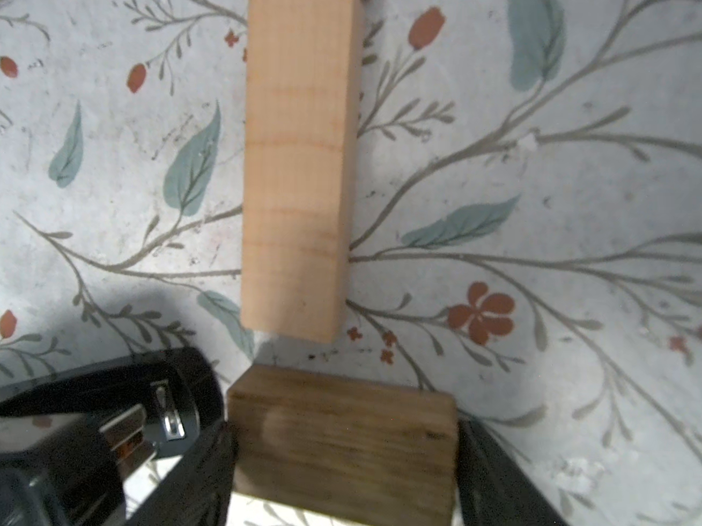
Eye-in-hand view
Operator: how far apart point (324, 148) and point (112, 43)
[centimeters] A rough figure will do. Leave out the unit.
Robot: 8
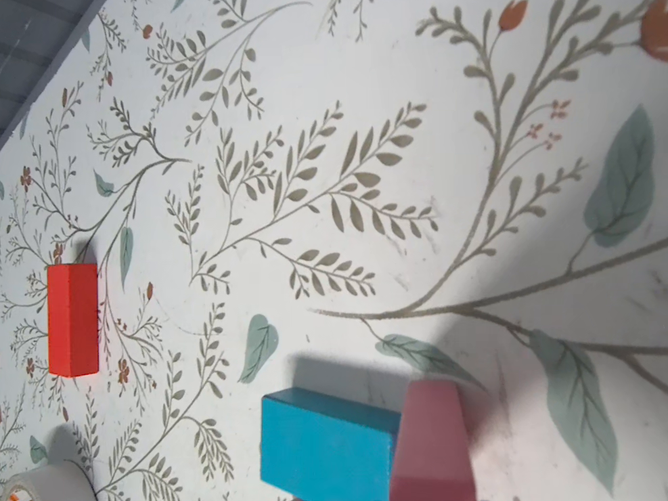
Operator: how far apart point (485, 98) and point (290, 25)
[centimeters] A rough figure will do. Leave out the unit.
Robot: 9
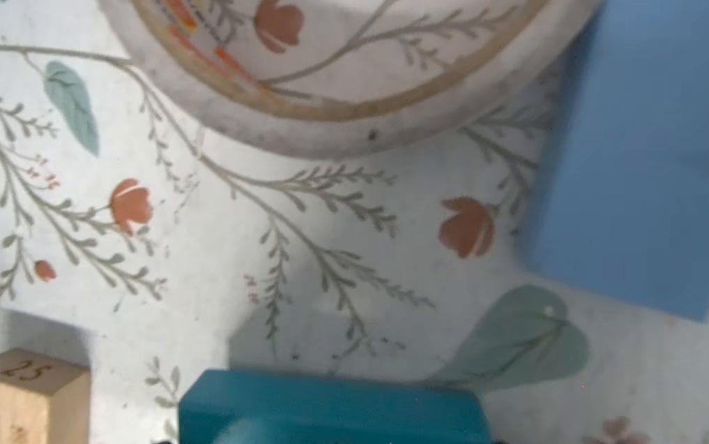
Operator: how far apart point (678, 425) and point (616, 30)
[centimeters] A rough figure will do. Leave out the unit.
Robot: 7
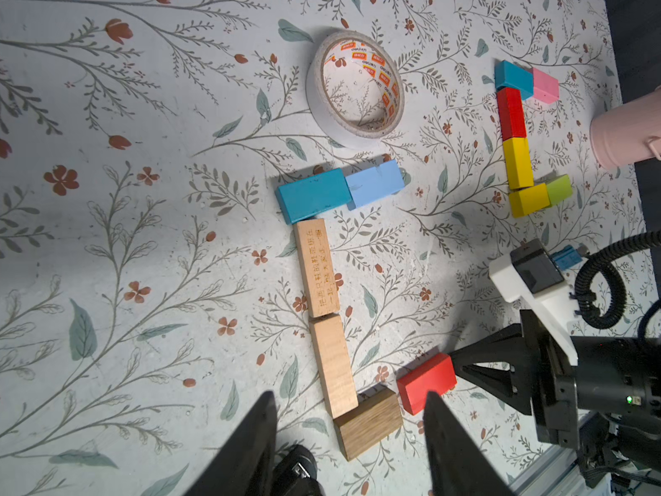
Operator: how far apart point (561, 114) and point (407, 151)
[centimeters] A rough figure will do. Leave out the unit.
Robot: 32
